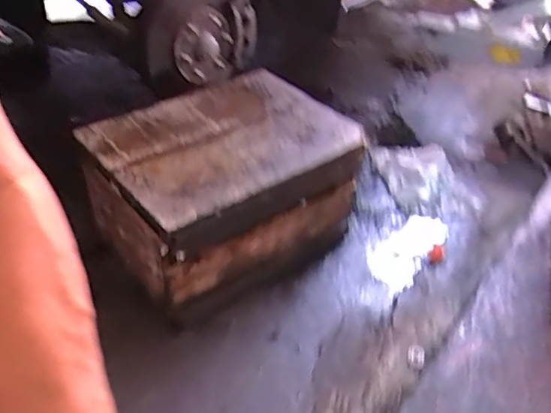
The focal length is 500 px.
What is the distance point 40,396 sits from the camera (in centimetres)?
30.1

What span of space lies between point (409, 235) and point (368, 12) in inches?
36.44

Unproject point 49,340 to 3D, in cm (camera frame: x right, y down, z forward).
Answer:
(-13.6, 8.1, 29.8)

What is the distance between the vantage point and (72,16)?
1255mm

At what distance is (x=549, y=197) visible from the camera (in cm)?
136.4

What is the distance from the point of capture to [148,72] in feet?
3.959

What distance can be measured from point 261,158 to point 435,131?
4.060 ft

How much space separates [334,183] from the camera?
1114mm

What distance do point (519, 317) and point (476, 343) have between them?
135mm

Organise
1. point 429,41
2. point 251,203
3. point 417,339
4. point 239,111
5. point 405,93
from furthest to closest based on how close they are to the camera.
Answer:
1. point 405,93
2. point 429,41
3. point 239,111
4. point 417,339
5. point 251,203

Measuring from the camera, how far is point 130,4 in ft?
4.323

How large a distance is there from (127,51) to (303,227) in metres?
0.629

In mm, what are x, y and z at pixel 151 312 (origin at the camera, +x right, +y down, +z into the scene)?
(-263, 225, 1048)

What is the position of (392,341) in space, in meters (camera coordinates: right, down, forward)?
(0.253, 0.290, 1.067)

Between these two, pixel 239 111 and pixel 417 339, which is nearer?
pixel 417 339

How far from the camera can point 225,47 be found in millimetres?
1310

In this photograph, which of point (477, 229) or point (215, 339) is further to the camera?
point (477, 229)

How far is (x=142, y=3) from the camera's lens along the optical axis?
128.8cm

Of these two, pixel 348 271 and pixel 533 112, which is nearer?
pixel 348 271

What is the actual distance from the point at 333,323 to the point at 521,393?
40.0cm

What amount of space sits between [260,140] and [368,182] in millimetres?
517

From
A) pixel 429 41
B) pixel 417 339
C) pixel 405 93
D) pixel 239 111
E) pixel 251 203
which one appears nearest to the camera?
pixel 251 203

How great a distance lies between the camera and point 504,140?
1.555 meters
